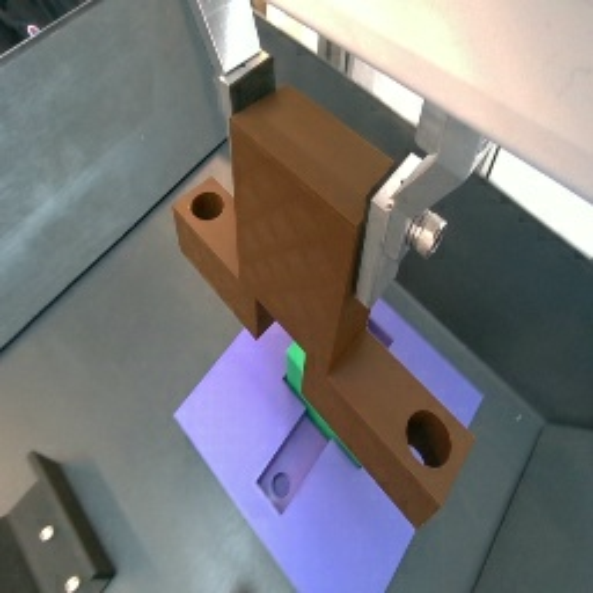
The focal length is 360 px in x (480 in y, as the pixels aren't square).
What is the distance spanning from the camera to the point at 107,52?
0.496 m

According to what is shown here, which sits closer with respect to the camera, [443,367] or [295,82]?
[443,367]

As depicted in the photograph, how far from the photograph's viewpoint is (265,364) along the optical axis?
0.393m

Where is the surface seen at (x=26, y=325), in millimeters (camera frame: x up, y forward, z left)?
(-29, 470, 346)

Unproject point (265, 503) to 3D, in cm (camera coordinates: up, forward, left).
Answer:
(-14.8, 34.2, 2.3)

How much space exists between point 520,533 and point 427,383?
141 millimetres

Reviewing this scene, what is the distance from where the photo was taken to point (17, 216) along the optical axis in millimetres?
455

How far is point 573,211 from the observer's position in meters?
0.383

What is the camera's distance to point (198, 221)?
20.7 centimetres

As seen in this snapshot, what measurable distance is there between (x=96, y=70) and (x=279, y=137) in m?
0.484

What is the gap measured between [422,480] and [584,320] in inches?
12.31

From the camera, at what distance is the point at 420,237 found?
108mm

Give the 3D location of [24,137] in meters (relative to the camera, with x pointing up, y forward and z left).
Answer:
(0.151, 0.455, 0.337)

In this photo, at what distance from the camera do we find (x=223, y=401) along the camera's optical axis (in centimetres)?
37.9

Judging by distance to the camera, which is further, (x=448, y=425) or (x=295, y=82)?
(x=295, y=82)

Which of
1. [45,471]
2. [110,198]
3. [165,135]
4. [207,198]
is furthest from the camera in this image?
[165,135]

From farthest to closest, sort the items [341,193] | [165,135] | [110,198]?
[165,135] → [110,198] → [341,193]

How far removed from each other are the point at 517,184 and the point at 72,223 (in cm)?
56.1

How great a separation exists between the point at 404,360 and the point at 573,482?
18.5cm

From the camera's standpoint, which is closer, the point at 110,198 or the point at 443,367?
the point at 443,367

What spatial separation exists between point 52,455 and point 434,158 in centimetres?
47.5

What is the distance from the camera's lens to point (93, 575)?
32.6cm

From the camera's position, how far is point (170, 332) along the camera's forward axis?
1.532ft
